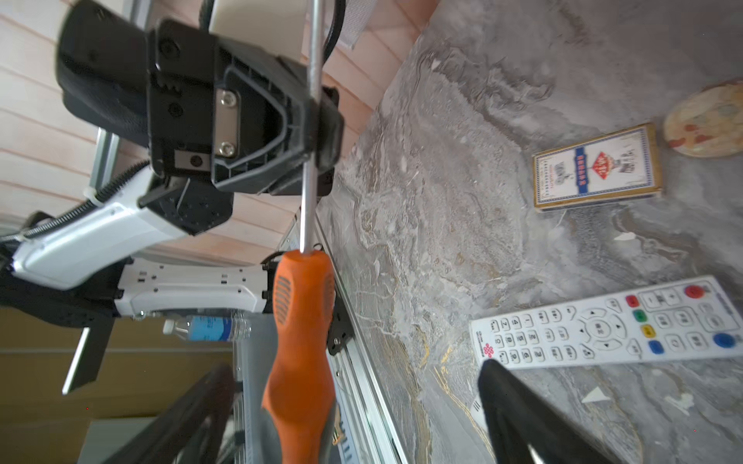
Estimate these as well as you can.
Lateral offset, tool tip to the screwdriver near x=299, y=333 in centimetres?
1.8 cm left.
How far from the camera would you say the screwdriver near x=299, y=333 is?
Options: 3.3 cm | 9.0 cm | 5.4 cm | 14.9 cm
9.0 cm
